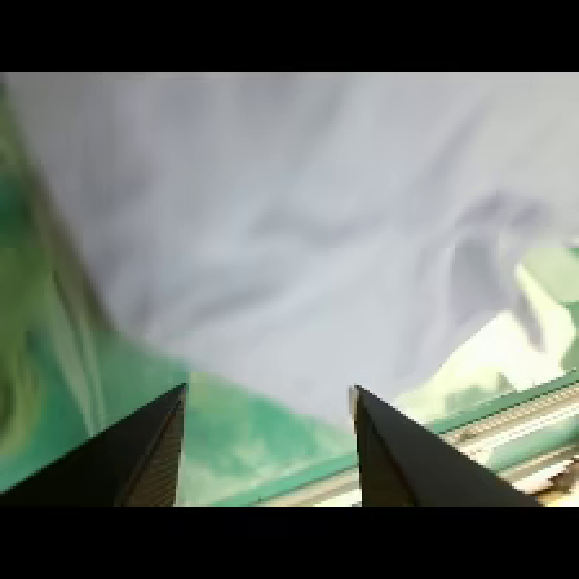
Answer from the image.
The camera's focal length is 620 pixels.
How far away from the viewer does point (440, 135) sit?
10.9 inches

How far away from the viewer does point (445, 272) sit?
14.0 inches

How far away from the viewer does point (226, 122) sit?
8.9 inches

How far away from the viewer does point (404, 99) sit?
10.0 inches

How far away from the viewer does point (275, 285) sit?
11.8 inches

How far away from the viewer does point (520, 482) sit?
22.9 inches

